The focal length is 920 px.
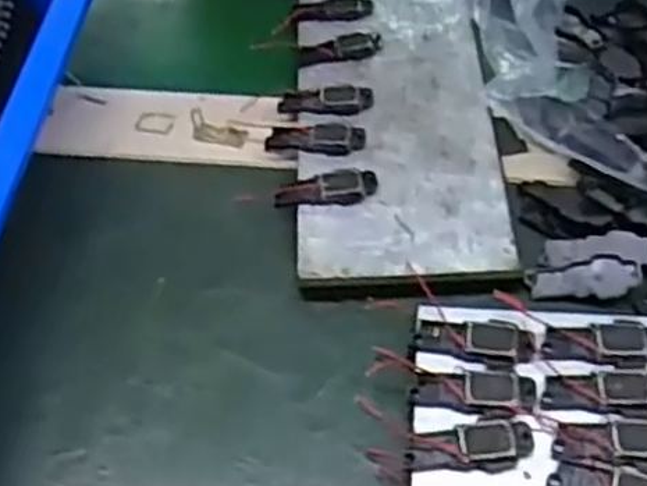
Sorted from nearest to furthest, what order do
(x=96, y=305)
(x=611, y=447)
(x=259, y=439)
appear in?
1. (x=611, y=447)
2. (x=259, y=439)
3. (x=96, y=305)

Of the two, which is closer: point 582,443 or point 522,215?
point 582,443

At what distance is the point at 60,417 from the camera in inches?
12.09

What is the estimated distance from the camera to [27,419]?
306mm

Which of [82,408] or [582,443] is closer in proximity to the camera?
[582,443]

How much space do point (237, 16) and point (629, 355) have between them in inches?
10.39

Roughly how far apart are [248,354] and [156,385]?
32 mm

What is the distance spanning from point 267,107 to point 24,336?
0.442 ft

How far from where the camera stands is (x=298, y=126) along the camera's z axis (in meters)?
0.382

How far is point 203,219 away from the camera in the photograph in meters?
0.358

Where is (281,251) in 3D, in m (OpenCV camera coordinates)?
(-0.015, 0.003, 0.344)

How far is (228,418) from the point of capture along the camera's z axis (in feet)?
1.008

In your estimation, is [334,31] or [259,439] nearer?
[259,439]

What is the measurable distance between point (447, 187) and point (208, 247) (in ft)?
0.310

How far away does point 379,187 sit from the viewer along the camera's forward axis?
14.06 inches

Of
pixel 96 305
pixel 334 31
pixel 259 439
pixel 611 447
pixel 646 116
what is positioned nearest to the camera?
pixel 611 447

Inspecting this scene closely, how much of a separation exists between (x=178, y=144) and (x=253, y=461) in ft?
0.485

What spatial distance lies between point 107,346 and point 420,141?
5.74 inches

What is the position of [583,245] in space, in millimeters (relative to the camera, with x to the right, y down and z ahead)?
(95, 1, 336)

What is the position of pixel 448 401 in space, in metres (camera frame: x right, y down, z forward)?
(0.039, 0.049, 0.287)

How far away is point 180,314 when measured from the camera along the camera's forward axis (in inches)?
13.07

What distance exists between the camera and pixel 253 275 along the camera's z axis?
1.115 ft

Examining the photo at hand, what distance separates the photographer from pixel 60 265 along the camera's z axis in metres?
0.347
